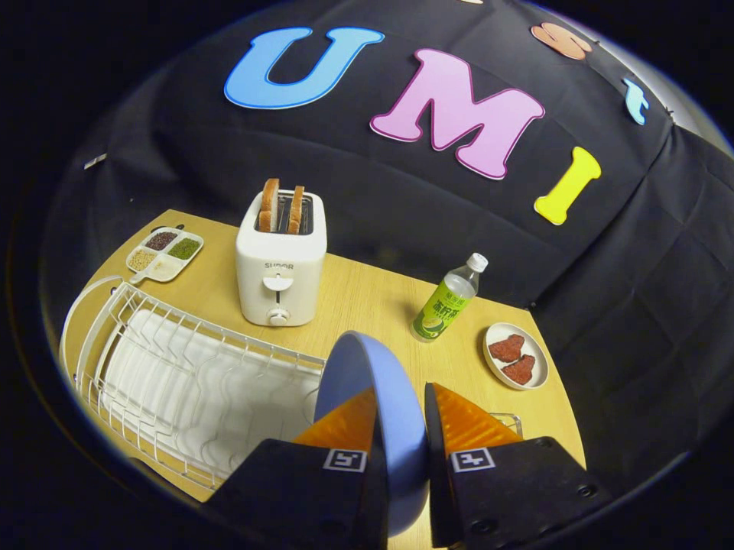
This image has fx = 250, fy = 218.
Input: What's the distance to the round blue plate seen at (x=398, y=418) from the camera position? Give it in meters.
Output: 0.090
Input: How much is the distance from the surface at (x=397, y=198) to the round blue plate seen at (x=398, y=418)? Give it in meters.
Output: 0.528
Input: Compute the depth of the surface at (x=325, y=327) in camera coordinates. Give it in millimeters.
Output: 405
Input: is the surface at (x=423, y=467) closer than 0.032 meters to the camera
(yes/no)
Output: No.
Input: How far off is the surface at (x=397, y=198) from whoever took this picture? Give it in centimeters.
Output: 54.1
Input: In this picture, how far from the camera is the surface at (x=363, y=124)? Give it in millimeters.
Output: 421
